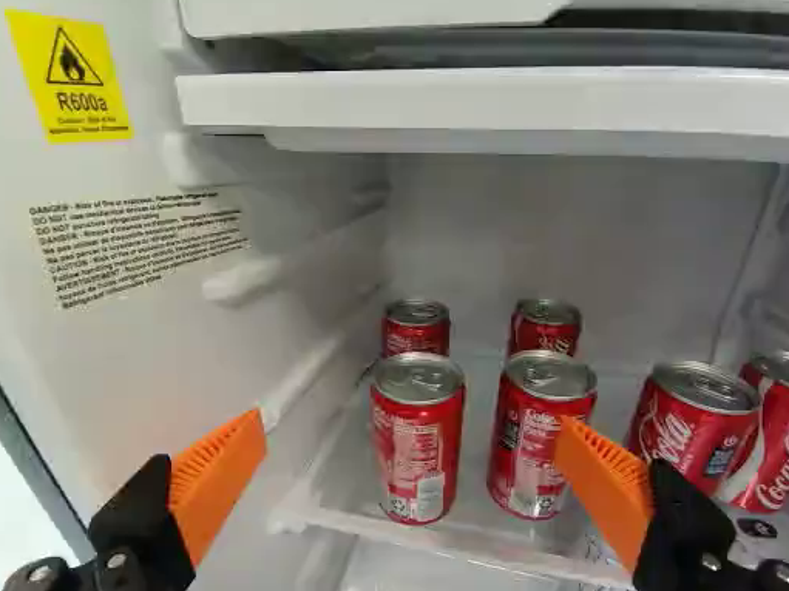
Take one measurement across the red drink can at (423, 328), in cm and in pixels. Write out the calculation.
True size ~ 5.5 cm
Edge pixels: (382, 328), (450, 328)
Apparent size = 450 - 382 = 68 px
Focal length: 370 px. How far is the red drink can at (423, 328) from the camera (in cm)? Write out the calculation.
Depth = focal length * true size / apparent size = 370 * 5.5 / 68 = 29.9 cm
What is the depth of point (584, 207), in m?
0.368
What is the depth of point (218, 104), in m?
0.129
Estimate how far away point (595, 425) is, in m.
0.388
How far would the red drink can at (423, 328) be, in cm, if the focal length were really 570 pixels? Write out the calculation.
Depth = focal length * true size / apparent size = 570 * 5.5 / 68 = 46.1 cm
